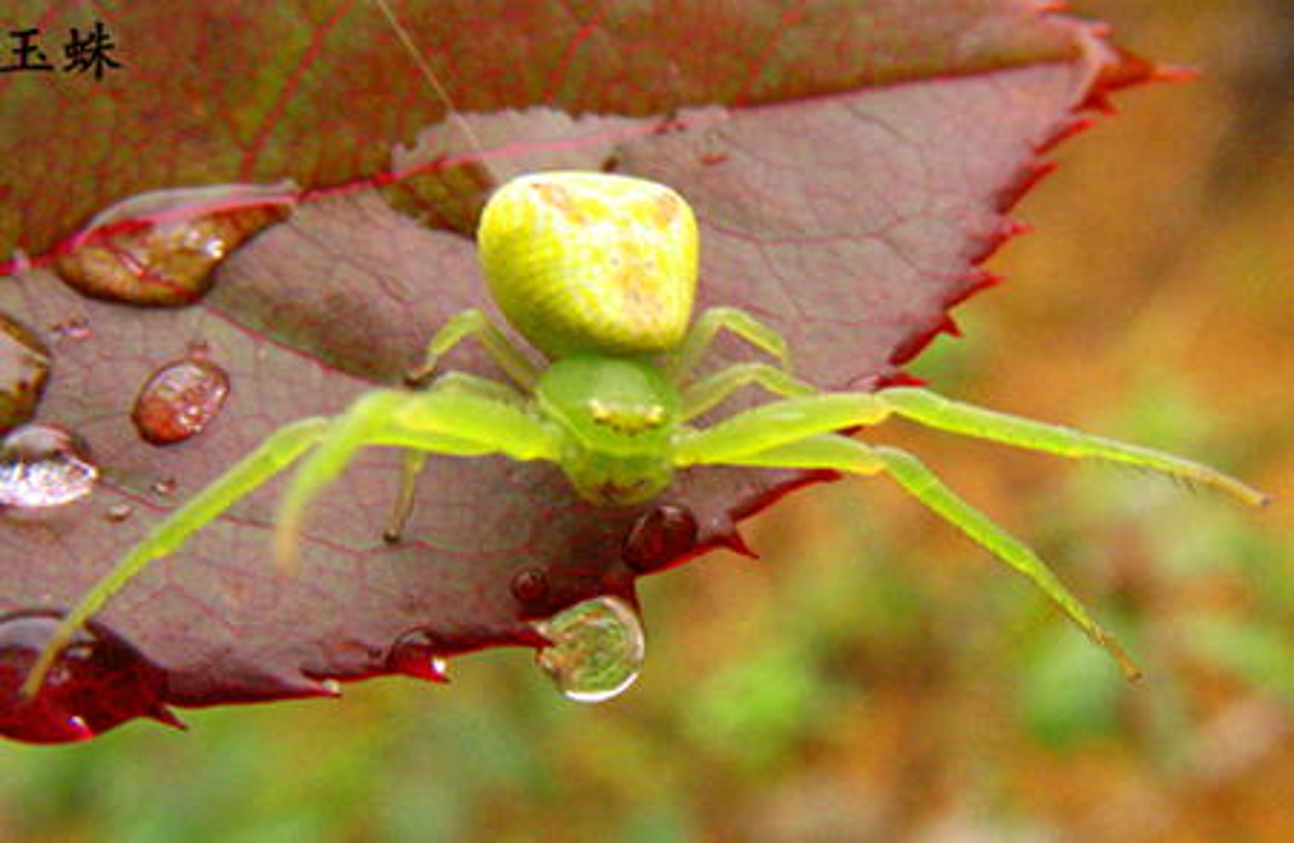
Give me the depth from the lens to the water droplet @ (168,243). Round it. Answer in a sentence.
Looking through the camera, the water droplet @ (168,243) is about 1 inch away.

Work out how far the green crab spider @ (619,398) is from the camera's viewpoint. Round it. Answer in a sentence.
The green crab spider @ (619,398) is at a depth of 1 inch.

